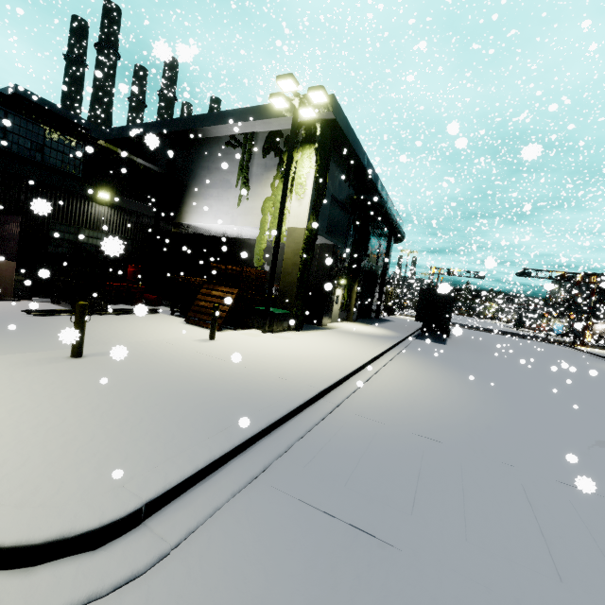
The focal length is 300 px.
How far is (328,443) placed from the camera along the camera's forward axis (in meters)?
4.92

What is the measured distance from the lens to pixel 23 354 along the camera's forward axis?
6.12m

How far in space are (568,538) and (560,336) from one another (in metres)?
77.7

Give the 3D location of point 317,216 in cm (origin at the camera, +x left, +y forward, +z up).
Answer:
(-72, 1480, 419)

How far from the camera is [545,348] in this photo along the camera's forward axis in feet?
98.9

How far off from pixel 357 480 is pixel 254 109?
1642 cm

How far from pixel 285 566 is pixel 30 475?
8.44 ft

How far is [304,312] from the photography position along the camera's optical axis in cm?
1509

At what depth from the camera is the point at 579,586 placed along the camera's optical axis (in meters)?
2.92

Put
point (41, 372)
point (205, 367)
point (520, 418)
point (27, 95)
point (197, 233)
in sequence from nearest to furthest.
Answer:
point (41, 372), point (205, 367), point (520, 418), point (197, 233), point (27, 95)

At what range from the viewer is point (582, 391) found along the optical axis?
12039 mm

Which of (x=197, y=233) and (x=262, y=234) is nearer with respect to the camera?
(x=262, y=234)

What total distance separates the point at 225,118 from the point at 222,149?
171cm

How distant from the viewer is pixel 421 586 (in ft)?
8.75

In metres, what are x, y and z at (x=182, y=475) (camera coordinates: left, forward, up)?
(1.27, 3.20, -1.84)

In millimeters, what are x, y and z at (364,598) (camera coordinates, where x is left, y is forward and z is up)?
(-508, 2482, -2432)

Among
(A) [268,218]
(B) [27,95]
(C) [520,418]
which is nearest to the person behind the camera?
(C) [520,418]

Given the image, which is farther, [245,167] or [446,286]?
[245,167]

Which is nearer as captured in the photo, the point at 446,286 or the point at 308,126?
the point at 446,286

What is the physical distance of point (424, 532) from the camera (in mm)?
3305

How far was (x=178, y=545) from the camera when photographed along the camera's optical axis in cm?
271

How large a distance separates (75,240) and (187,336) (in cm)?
865

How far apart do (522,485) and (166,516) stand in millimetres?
4952
